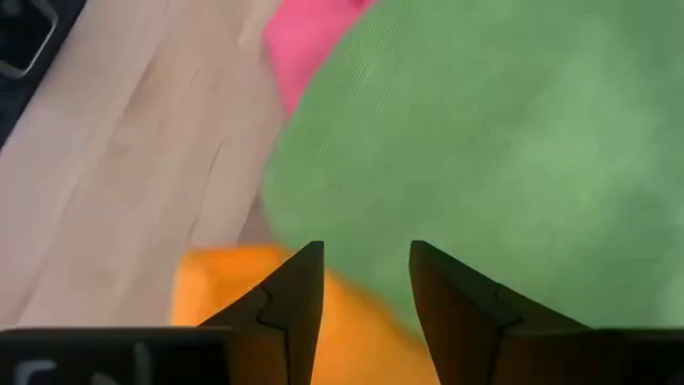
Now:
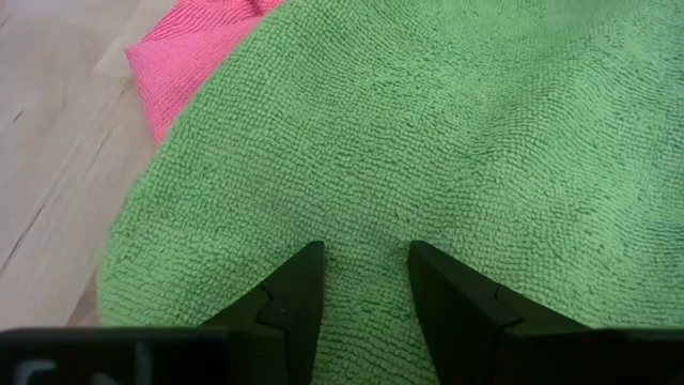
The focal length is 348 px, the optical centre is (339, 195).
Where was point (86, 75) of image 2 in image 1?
[237, 47]
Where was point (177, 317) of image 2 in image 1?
[315, 222]
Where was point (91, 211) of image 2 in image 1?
[253, 151]
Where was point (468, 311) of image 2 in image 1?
on the gripper
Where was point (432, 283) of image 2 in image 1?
on the gripper
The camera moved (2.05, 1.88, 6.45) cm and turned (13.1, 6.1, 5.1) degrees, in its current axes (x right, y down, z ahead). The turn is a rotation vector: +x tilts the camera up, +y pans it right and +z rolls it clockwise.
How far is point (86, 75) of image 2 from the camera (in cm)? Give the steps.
Match in image 1: (237, 47)
Lens distortion: small
Corrected for the turn = (237, 47) rotated by (-13.1, -6.1, -5.1) degrees = (194, 141)
Shift in x = 194 − 86 = 108 px
Pixels from centre = 194 − 339 = -145 px
Depth = (focal length × move right − pixels from centre × move ahead) ÷ shift = (348 × 2.05 − (-145) × 6.45) ÷ 108 = (713.4 − (-935.25)) ÷ 108 = 1648.65 ÷ 108 = 15.3 cm
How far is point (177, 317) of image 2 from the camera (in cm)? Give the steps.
Match in image 1: (315, 222)
Lens distortion: small
Corrected for the turn = (315, 222) rotated by (-13.1, -6.1, -5.1) degrees = (282, 310)
Shift in x = 282 − 177 = 105 px
Pixels from centre = 282 − 339 = -57 px
Depth = (focal length × move right − pixels from centre × move ahead) ÷ shift = (348 × 2.05 − (-57) × 6.45) ÷ 105 = (713.4 − (-367.65)) ÷ 105 = 1081.05 ÷ 105 = 10.3 cm
